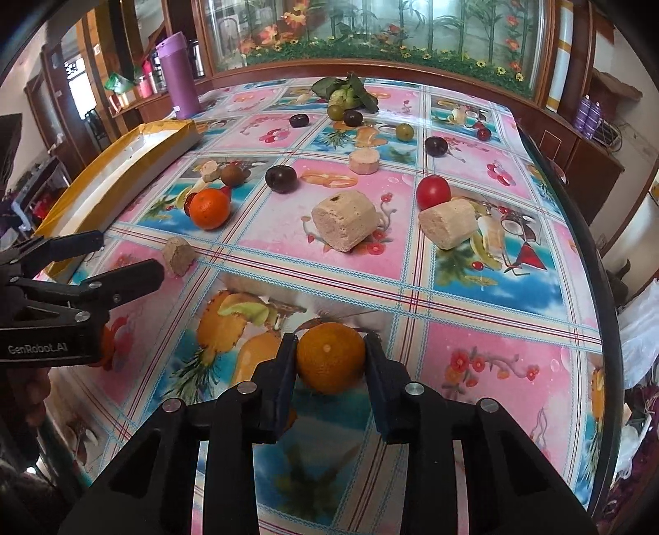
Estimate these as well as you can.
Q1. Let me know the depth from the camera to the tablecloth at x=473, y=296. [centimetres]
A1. 14.9 cm.

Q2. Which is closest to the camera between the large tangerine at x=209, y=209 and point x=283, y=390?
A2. Point x=283, y=390.

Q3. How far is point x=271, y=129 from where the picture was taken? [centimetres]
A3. 31.1 cm.

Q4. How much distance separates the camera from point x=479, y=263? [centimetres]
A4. 16.4 cm.

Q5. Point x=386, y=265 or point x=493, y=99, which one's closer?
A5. Point x=386, y=265.

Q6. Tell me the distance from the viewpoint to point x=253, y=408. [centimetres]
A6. 7.1 cm.

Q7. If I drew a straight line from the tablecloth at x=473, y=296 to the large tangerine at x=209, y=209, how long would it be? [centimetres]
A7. 20.3 cm.

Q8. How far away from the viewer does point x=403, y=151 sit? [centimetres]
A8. 25.9 cm.

